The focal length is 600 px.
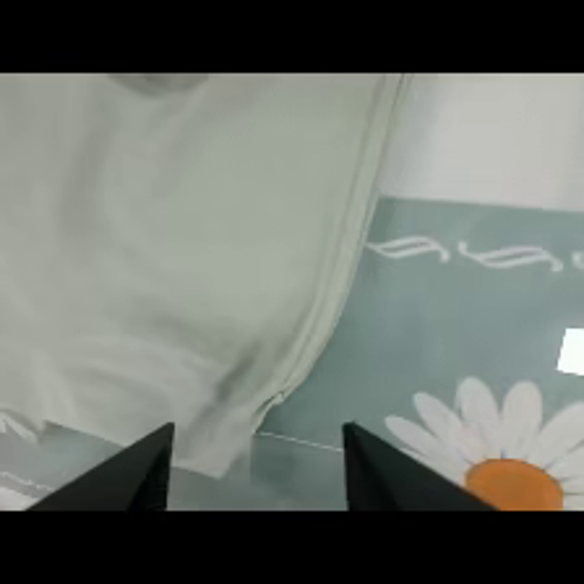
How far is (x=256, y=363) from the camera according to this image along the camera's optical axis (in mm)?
302

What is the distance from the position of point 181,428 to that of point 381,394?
0.134 meters

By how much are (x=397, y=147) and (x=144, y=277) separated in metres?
0.139

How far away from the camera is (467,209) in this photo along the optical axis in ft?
0.708

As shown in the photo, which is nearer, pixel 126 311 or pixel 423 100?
pixel 423 100

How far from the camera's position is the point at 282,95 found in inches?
8.39

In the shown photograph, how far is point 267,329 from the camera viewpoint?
0.286 m

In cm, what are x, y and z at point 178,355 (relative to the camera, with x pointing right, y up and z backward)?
(-4.0, -1.7, -32.1)

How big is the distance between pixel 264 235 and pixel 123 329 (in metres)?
0.112

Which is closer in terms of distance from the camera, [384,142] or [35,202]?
[384,142]

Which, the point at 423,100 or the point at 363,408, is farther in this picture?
the point at 363,408

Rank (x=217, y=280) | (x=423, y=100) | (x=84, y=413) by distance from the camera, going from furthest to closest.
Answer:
(x=84, y=413), (x=217, y=280), (x=423, y=100)

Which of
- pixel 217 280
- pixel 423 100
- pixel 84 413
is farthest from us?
pixel 84 413

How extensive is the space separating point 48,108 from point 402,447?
227mm

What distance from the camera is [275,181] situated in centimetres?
23.5

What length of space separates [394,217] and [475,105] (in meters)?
0.049

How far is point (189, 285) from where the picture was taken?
0.287 metres

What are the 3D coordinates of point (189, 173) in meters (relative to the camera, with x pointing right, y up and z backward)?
(-0.027, 0.063, -0.248)

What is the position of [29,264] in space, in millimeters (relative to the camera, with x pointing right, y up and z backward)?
(-119, 32, -318)

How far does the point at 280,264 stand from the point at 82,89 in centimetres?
10.7

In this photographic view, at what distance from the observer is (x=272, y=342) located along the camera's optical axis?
0.949 feet

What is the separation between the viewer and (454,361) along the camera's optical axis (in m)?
0.258

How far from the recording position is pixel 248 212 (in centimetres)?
24.9
